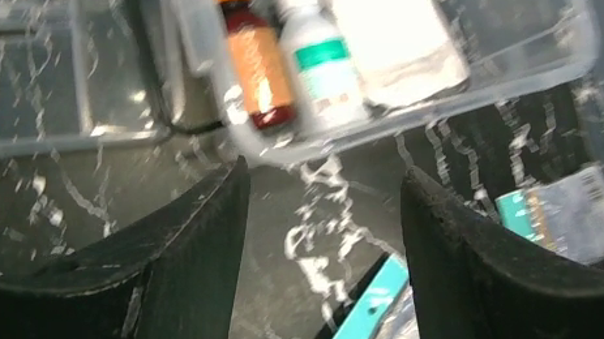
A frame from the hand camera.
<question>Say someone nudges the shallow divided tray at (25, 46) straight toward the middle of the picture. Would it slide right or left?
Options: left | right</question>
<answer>right</answer>
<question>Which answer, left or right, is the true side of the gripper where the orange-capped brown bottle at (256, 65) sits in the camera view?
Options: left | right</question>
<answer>left</answer>
